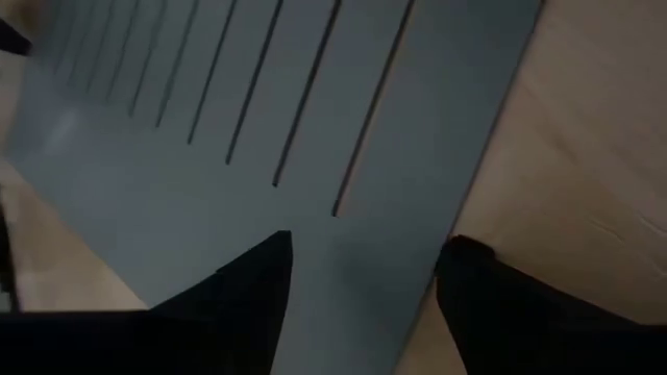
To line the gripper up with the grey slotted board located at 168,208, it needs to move 0.096 metres left.
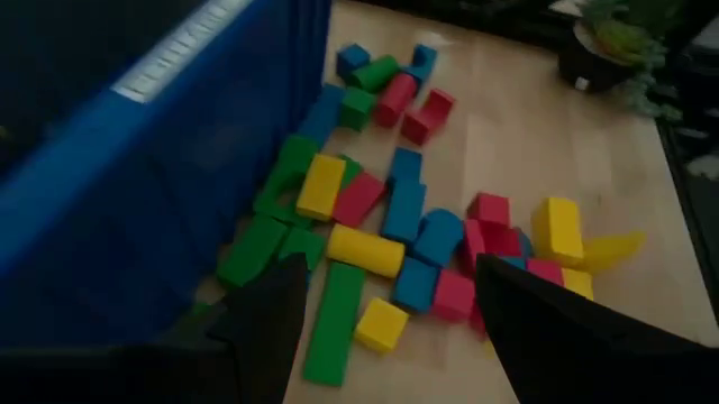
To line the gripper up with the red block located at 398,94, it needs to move 0.028 metres right.
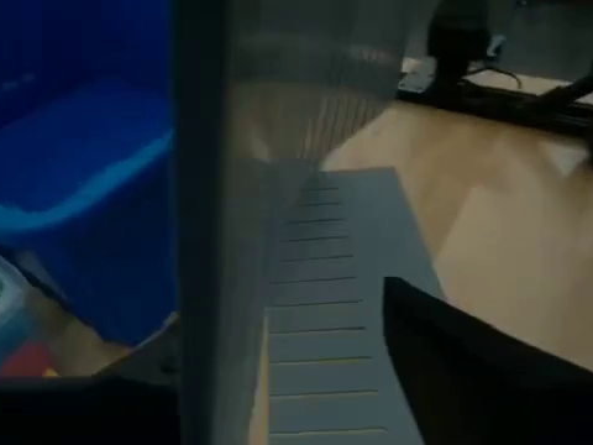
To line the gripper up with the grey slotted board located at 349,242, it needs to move 0.070 metres right.
